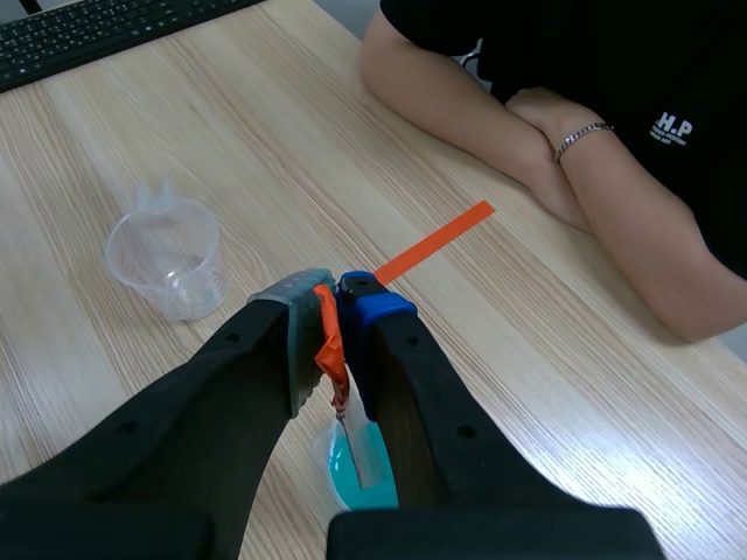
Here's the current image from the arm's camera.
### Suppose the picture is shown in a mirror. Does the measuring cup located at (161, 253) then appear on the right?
yes

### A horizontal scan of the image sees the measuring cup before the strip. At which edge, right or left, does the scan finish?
right

